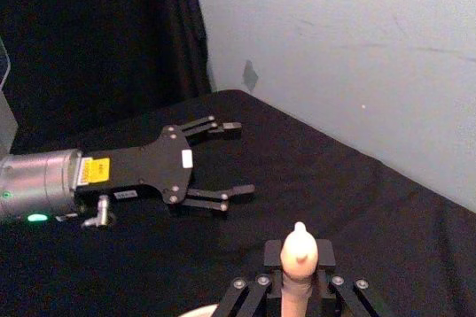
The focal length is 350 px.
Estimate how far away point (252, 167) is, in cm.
53.9
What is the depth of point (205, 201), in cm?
29.5
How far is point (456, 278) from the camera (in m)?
0.334
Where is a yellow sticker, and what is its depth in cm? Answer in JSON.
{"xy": [95, 170], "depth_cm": 30.0}
